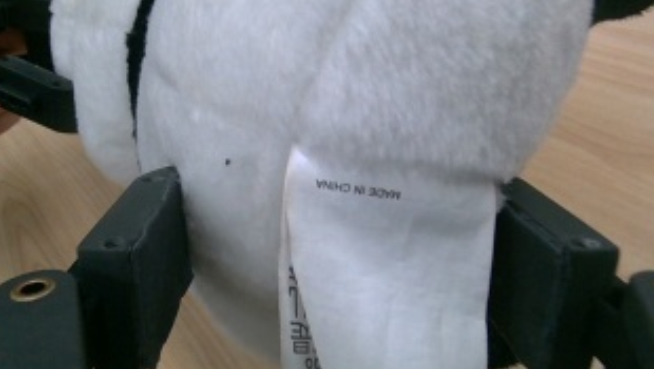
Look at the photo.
Q: How far into the scene is the spot at [349, 336], counting from the camera?
a: 13 centimetres
b: 4 centimetres
c: 7 centimetres
d: 2 centimetres
A: c
Q: How far off is the spot at [174, 270] from whoever took this picture?
a: 4 centimetres
b: 1 centimetre
c: 9 centimetres
d: 2 centimetres
A: c
Q: Which lies at a shorter distance from the camera: the spot at [501, 304] or the spot at [15, 232]?
a: the spot at [501, 304]
b: the spot at [15, 232]
A: a
Q: Checking: how far is the spot at [294, 363] from my camera right now?
a: 8 centimetres
b: 4 centimetres
c: 1 centimetre
d: 2 centimetres
A: a
Q: I need the actual distance from the spot at [560, 178] to the spot at [294, 363], not the on-screen one.
a: 22 centimetres
b: 5 centimetres
c: 11 centimetres
A: a
